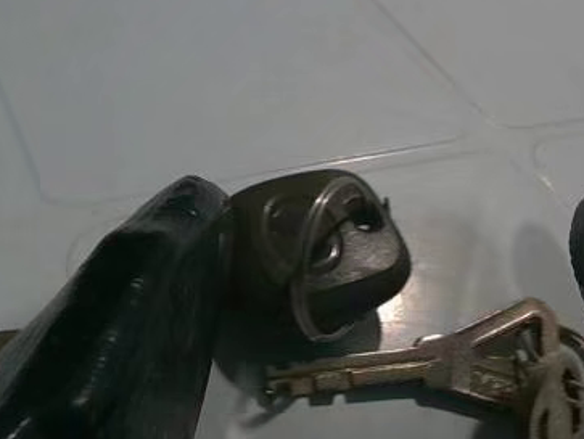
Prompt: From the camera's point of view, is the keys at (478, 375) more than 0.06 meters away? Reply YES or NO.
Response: YES

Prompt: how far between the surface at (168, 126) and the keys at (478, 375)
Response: 8.3 centimeters

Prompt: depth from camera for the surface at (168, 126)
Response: 14.5 centimeters

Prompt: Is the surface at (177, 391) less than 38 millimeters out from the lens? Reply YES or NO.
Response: NO

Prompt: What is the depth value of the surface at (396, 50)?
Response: 17.4 centimeters

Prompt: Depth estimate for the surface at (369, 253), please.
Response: 10.5 centimeters

